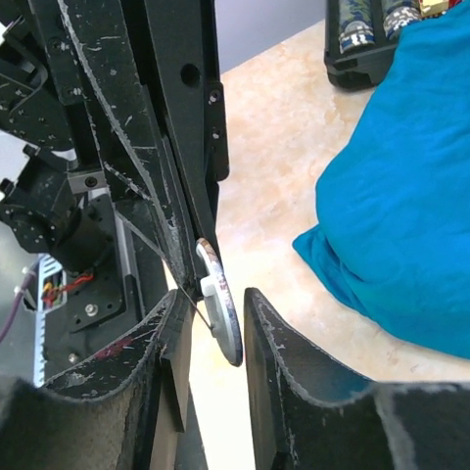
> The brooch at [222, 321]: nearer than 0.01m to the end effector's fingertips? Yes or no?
No
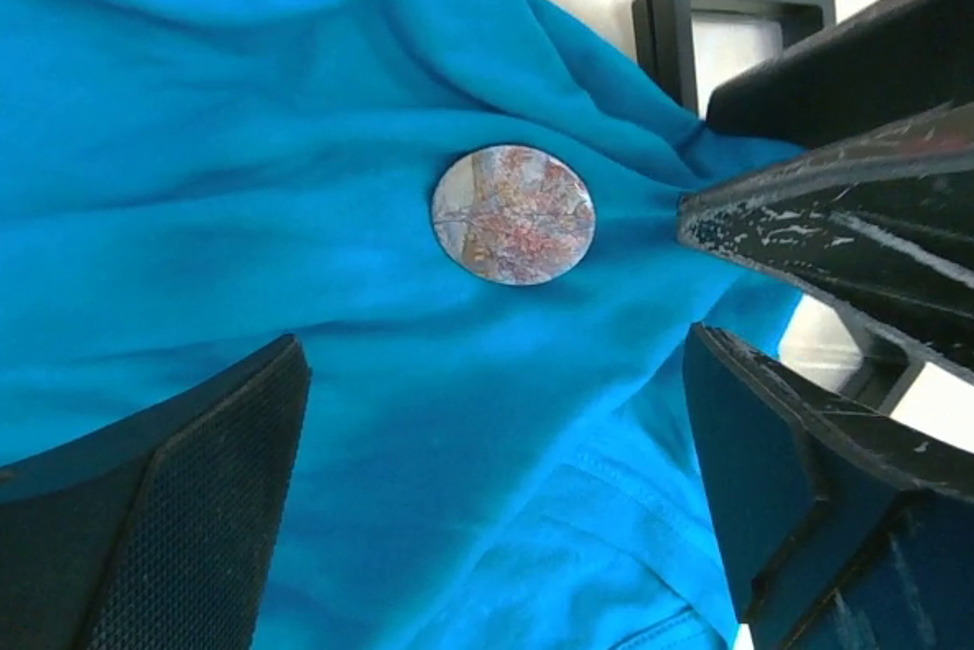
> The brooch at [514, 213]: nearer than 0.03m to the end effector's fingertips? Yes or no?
No
